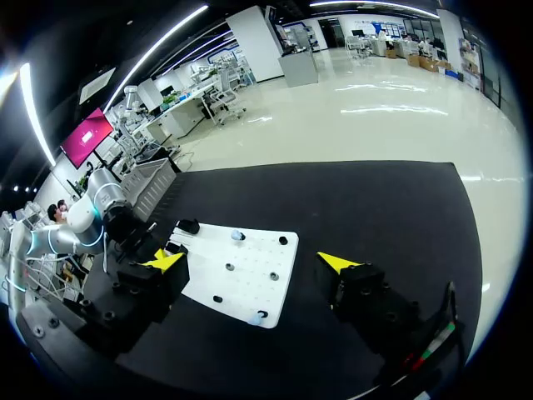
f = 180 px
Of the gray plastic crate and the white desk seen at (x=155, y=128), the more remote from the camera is the white desk.
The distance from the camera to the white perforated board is 10.6 inches.
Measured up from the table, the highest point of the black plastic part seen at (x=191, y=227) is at 1.2 inches.
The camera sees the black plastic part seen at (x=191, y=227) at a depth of 13.9 inches.
